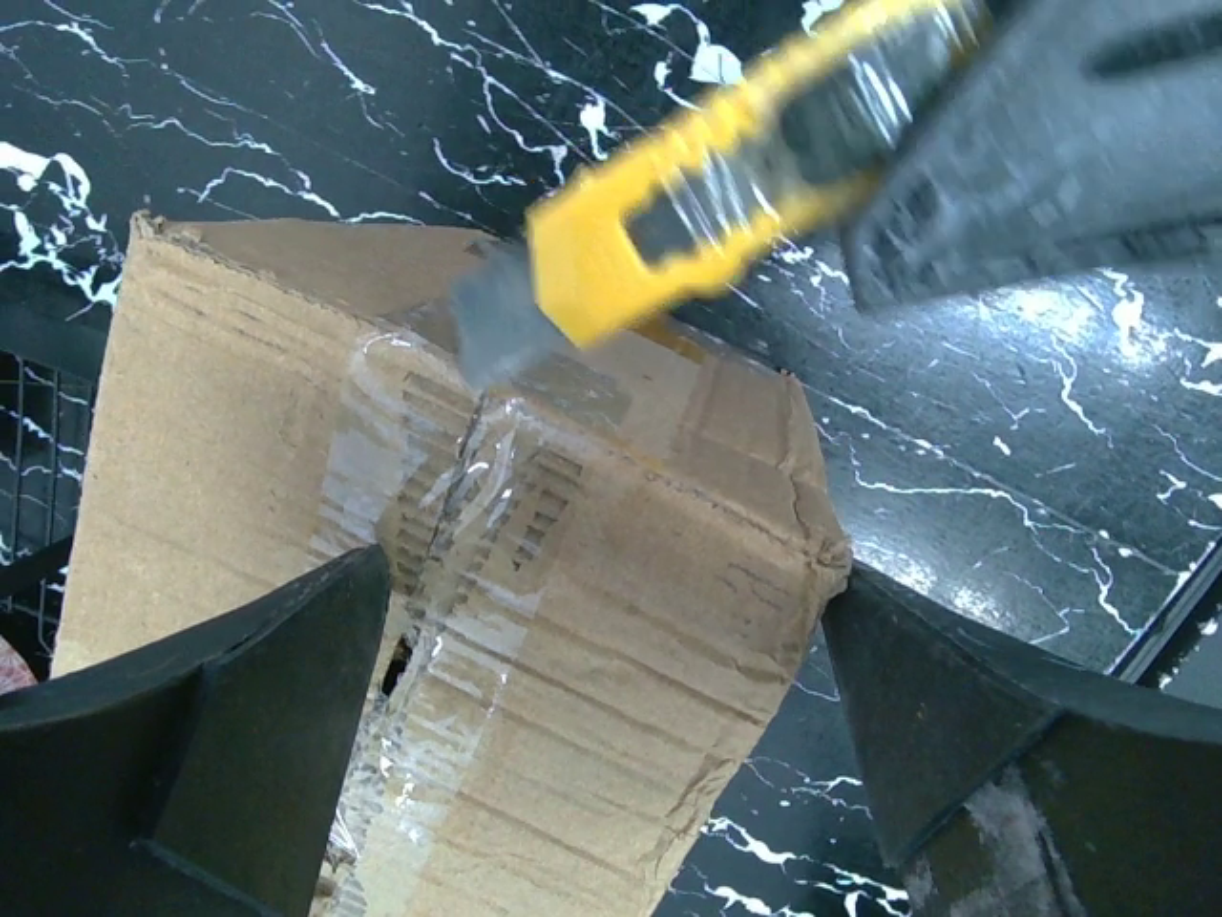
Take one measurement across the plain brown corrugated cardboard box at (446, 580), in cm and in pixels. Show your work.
Physical size ≈ 14.9 cm
Edges: (81, 519), (806, 641)
Apparent size = sqrt((806 - 81)^2 + (641 - 519)^2) = 735 px
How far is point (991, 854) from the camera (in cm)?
8.8
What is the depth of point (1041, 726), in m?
0.078
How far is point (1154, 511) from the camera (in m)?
0.287
